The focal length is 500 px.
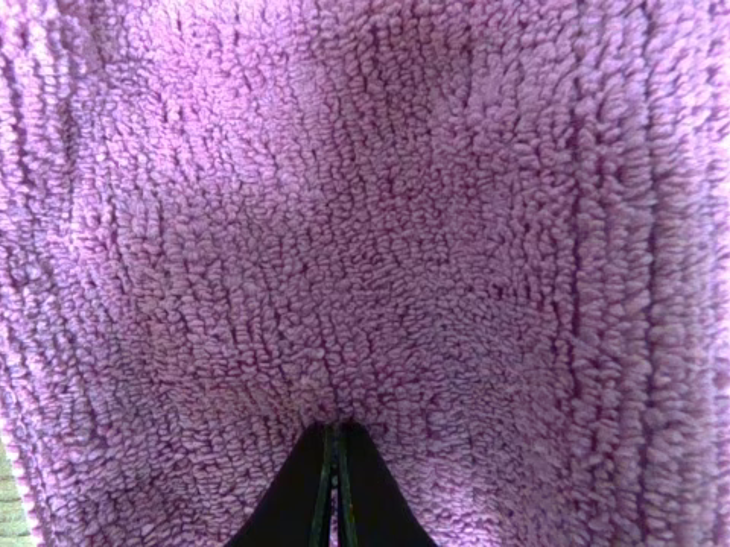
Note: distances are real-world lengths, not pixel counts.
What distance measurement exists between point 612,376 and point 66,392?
103 mm

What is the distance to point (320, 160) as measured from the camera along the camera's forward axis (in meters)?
0.087

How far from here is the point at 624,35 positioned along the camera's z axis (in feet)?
0.299

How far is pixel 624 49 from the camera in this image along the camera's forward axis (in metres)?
0.091

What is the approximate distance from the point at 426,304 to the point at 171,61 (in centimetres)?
6.3

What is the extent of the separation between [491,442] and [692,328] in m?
0.044

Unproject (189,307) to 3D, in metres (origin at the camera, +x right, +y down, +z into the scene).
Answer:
(-0.032, 0.006, 0.088)

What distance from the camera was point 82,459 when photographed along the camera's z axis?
0.292ft

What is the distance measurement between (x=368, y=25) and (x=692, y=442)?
0.330ft

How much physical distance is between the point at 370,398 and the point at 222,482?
1.32 inches

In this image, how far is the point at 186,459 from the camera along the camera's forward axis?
9.3cm

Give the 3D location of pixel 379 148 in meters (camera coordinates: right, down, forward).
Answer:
(0.002, -0.023, 0.089)

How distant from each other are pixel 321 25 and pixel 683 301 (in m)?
0.084

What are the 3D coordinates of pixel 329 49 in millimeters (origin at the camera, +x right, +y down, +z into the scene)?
(-6, -39, 85)

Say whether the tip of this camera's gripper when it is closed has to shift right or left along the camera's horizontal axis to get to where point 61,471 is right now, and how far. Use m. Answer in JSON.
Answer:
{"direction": "left", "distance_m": 0.049}

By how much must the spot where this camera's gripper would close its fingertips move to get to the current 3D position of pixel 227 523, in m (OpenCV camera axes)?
(-0.020, 0.016, 0.001)

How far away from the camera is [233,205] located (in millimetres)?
86

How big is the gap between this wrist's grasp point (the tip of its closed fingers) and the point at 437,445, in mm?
21

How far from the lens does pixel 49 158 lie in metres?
0.081

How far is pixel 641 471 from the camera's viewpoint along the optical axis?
0.334ft

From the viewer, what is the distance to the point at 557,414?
0.100m
